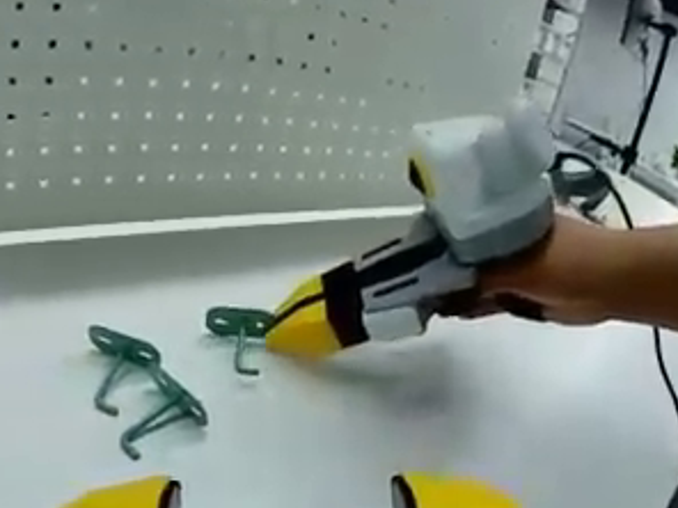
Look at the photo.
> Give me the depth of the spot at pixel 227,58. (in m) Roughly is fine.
0.34m from the camera.
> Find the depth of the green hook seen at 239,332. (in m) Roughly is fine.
0.30m from the camera.
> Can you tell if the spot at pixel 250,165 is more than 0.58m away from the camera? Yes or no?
no
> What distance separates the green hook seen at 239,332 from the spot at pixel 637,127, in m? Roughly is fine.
They're about 2.20m apart.
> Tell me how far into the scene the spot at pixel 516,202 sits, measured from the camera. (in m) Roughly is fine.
Its depth is about 0.24m.
